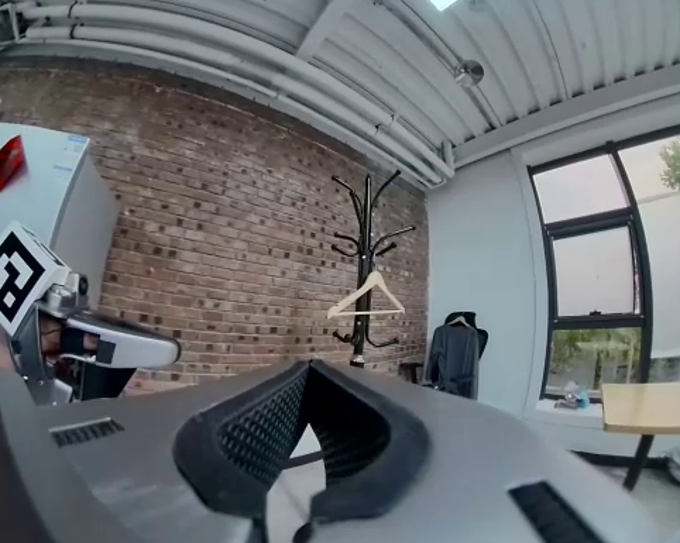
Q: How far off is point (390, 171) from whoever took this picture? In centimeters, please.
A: 203cm
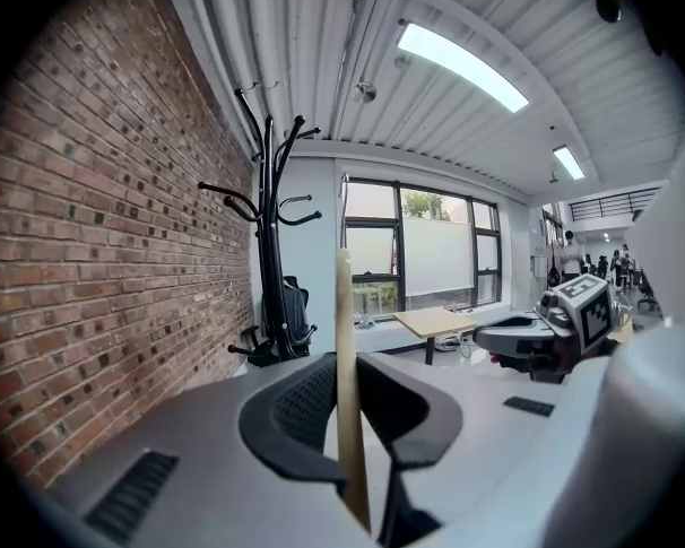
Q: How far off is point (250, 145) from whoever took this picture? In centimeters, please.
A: 142cm
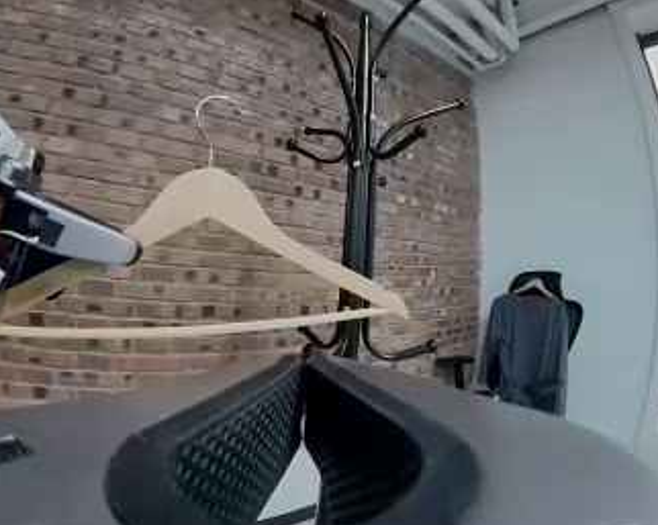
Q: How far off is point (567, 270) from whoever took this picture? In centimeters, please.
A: 156cm
